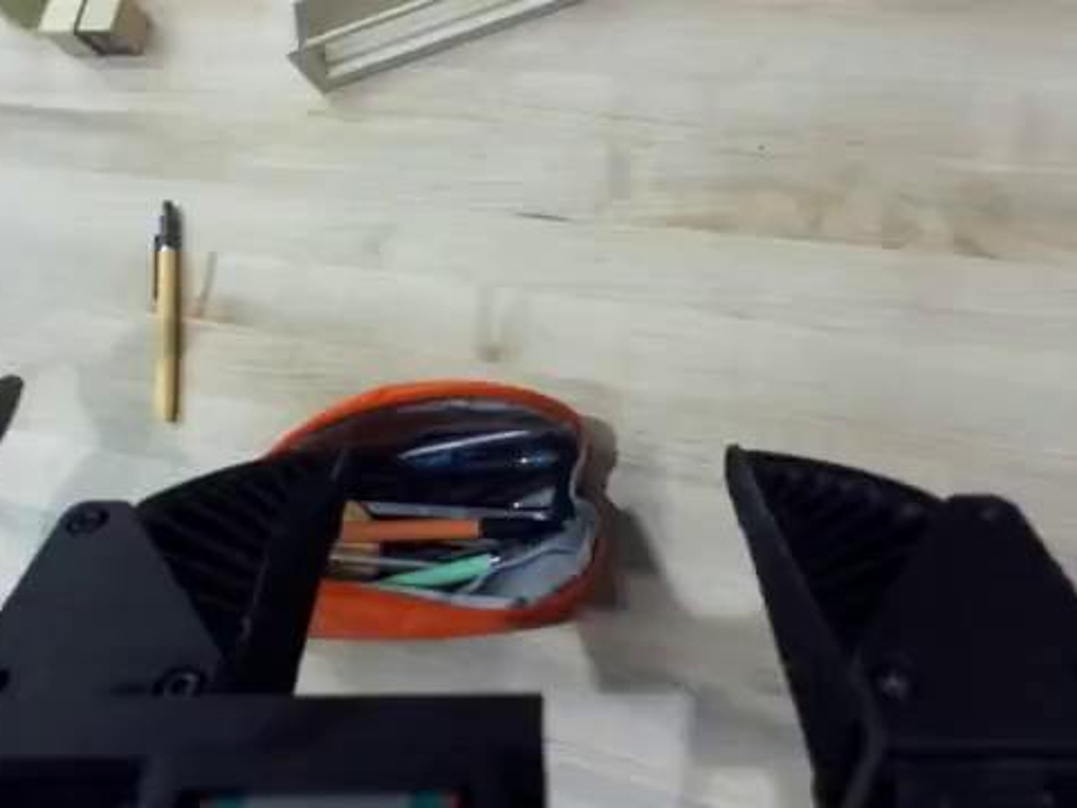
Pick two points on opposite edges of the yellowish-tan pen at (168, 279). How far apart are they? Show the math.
Real size ~ 14.6 cm
Edges: (168, 203), (168, 420)
Size in the image = 420 - 203 = 217 px
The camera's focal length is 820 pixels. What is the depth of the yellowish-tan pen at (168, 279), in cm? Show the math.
Distance from the camera = focal length * real size / size in the image = 820 * 14.6 / 217 = 55.2 cm
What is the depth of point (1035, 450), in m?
0.38
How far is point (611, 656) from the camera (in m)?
0.41
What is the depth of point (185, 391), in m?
0.51
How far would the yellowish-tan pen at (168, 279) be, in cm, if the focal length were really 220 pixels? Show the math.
Distance from the camera = focal length * real size / size in the image = 220 * 14.6 / 217 = 14.8 cm
